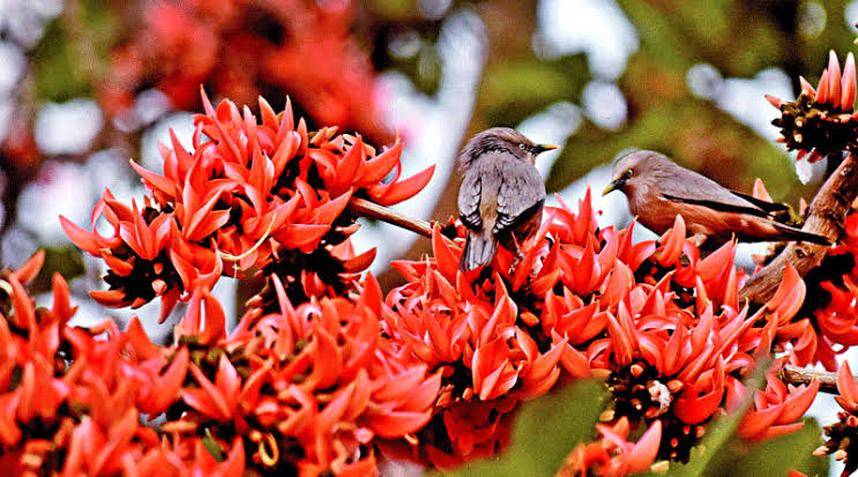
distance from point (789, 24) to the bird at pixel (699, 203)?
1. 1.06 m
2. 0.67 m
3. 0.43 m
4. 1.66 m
3.
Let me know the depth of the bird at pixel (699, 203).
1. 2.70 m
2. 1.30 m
2.
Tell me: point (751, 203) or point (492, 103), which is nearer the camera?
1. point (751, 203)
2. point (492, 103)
1.
